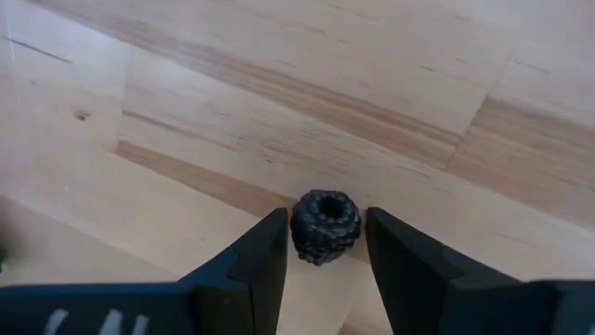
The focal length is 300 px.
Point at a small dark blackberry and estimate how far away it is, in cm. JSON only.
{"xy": [324, 226], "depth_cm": 9.1}
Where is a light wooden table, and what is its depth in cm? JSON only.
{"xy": [278, 112], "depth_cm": 10.1}
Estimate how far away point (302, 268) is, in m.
0.117
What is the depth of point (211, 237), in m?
0.121
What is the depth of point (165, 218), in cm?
12.2
